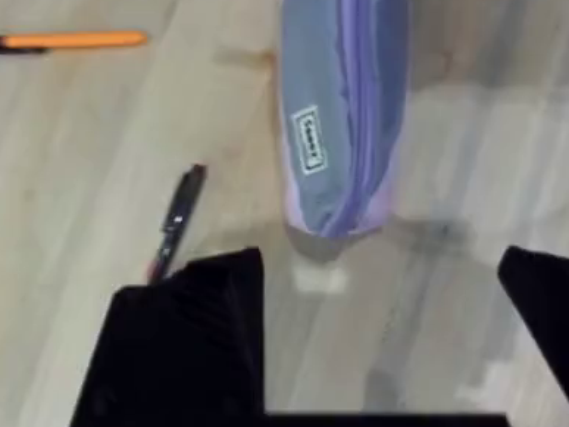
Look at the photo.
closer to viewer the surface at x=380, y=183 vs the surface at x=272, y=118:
the surface at x=380, y=183
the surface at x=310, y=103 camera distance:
33.1 cm
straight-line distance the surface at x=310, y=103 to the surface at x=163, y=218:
14.1 cm
